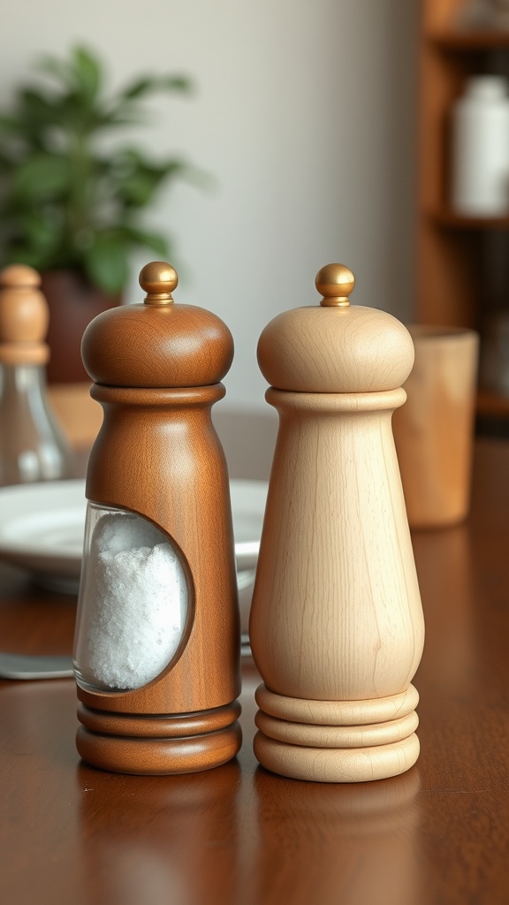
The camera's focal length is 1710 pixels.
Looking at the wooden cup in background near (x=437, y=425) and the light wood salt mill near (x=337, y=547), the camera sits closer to the light wood salt mill.
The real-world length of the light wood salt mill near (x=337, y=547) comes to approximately 6.5 inches.
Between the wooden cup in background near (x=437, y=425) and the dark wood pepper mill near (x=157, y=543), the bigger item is the dark wood pepper mill.
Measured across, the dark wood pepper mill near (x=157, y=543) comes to 1.8 inches.
